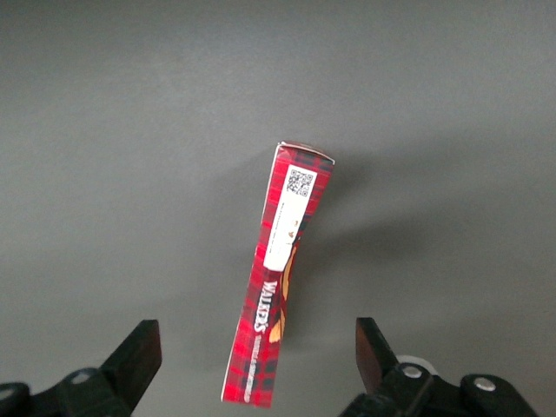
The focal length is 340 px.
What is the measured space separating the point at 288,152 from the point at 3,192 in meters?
0.310

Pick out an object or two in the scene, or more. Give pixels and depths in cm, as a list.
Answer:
- red cookie box (280, 261): 23.6 cm

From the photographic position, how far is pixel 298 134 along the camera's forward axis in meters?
0.317

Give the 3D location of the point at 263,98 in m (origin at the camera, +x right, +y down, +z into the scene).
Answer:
(-0.015, -0.106, 0.311)

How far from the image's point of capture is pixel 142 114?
1.041ft

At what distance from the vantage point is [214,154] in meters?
0.324

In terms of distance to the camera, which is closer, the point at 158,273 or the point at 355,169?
the point at 355,169

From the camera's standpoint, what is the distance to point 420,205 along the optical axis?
1.083 ft

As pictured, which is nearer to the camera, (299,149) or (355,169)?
(299,149)

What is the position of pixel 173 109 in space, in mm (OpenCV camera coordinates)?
(-101, -97, 316)

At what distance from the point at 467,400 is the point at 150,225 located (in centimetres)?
31.4

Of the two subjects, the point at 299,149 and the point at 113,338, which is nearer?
the point at 299,149

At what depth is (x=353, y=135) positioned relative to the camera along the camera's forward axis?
1.037 feet

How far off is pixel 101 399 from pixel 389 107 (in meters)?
0.303

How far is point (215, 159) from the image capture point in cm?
32.5

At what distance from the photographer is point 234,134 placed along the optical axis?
12.56 inches

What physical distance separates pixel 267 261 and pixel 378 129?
0.169 m

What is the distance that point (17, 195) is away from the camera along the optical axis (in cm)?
34.0
